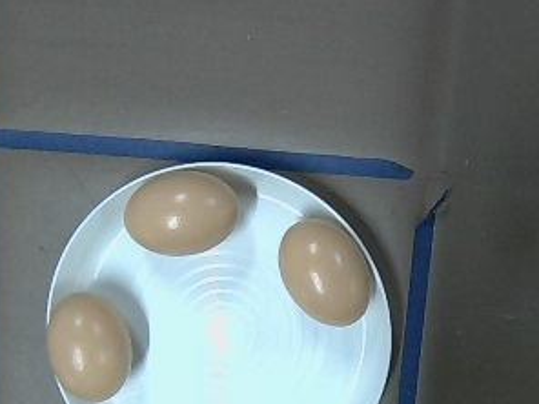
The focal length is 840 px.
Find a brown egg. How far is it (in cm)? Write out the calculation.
Position in the image: (179, 212)
Edge pixels: (126, 212), (237, 212)
Size in the image = 237 − 126 = 111 px
Physical size ≈ 5.5 cm
Depth = focal length × physical size ÷ size in the image = 840 × 5.5 ÷ 111 = 41.6 cm
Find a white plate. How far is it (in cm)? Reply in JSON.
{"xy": [244, 397], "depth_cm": 46.4}
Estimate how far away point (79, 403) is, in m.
0.456
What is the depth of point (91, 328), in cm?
42.8
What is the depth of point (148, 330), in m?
0.457
